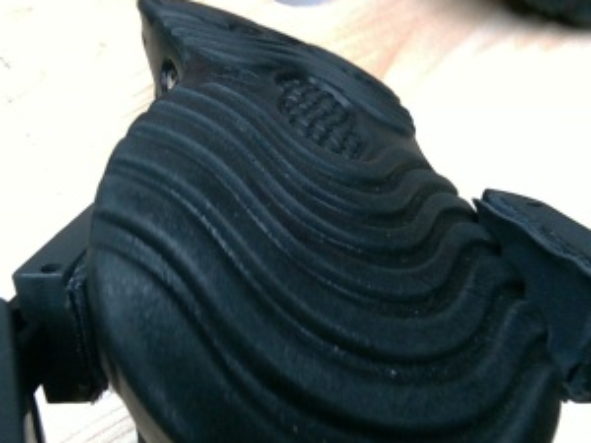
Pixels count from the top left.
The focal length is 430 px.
Question: Guess how far the point at (530, 115) is from the lens. Report lengths in cm.
Answer: Roughly 18.1 centimetres.

Question: How far into the scene is the point at (6, 52), counting from the camera, in cm?
Answer: Roughly 21.9 centimetres.

Question: If you measured straight from the point at (402, 67) to the point at (434, 140) with a ruler, what would you get, in cm?
Answer: Roughly 4.4 centimetres.

